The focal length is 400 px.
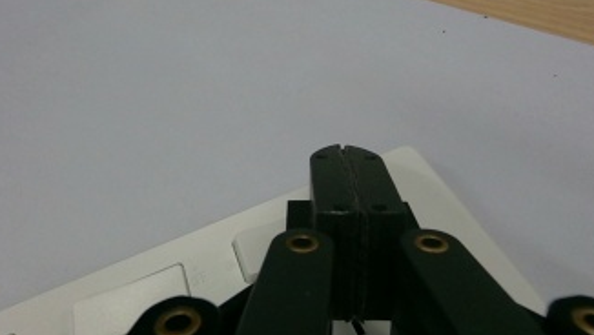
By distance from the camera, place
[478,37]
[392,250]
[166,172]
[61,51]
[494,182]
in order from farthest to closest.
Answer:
[61,51] > [478,37] > [166,172] > [494,182] > [392,250]

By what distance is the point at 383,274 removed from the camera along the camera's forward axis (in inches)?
3.04

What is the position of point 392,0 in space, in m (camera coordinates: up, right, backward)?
(0.095, 0.055, -0.222)

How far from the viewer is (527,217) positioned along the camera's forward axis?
13.2cm

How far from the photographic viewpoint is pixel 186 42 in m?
0.217

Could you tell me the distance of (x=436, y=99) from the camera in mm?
170

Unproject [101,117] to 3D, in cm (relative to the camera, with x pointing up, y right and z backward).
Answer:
(2.4, -9.2, -18.6)

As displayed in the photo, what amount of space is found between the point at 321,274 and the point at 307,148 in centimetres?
10.2

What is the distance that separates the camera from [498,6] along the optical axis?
0.790ft

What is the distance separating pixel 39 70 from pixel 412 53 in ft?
0.654

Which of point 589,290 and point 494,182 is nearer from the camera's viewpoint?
point 589,290

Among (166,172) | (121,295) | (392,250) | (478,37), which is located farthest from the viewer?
(478,37)

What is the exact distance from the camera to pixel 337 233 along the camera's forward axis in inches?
3.02

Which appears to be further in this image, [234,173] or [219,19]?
[219,19]

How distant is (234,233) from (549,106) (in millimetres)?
139

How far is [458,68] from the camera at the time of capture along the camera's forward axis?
0.181 metres

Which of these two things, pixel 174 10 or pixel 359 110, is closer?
pixel 359 110

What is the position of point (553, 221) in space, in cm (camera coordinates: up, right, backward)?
(-1.8, 8.6, -13.0)

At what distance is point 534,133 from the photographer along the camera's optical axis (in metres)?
0.153

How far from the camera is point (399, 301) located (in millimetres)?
72

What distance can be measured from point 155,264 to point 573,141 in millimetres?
154
